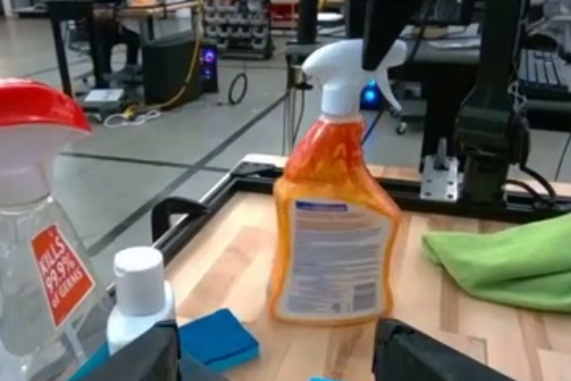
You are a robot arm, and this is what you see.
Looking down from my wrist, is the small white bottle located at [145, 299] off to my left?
yep
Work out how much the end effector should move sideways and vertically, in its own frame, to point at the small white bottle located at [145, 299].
2.1 in to the left; 2.1 in down
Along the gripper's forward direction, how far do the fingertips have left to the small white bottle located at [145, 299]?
roughly 5.3 in
